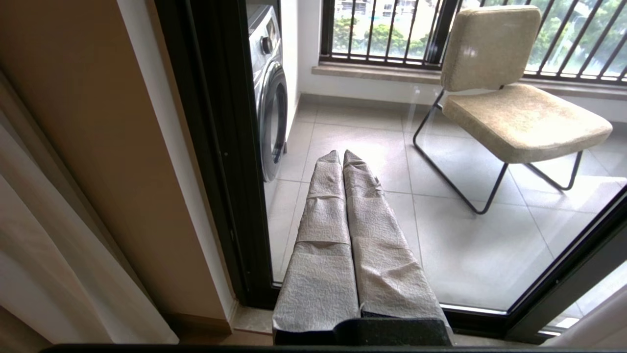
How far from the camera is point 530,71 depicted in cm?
210.3

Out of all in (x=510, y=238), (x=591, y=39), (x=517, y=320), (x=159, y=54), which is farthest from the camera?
(x=591, y=39)

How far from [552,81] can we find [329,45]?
1472 millimetres

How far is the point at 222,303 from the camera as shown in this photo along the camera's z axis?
0.981 meters

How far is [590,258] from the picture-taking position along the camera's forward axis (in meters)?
0.794

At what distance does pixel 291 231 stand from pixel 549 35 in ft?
6.427

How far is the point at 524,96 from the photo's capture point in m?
1.712

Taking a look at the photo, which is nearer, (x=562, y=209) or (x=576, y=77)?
(x=562, y=209)

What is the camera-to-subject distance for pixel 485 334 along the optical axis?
1.154 metres

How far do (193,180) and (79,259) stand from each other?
11.39 inches

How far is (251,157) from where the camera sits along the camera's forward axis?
2.469 ft

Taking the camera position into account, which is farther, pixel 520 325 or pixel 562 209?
pixel 562 209

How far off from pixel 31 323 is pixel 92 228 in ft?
0.745

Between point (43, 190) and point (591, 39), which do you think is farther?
point (591, 39)

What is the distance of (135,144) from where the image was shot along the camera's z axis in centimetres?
57.1

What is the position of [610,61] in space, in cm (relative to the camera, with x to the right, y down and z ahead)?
(183.4, -79.8, 202.0)

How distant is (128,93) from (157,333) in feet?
2.623

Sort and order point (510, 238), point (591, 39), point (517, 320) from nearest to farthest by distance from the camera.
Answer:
point (517, 320) → point (510, 238) → point (591, 39)

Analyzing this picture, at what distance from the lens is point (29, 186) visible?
53.7 centimetres

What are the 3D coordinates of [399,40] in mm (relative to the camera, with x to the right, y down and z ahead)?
(531, -965, 2105)

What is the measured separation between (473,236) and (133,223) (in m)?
1.409

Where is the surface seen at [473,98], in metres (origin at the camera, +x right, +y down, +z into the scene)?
(0.807, -0.462, 1.676)

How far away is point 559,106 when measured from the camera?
1.616 meters
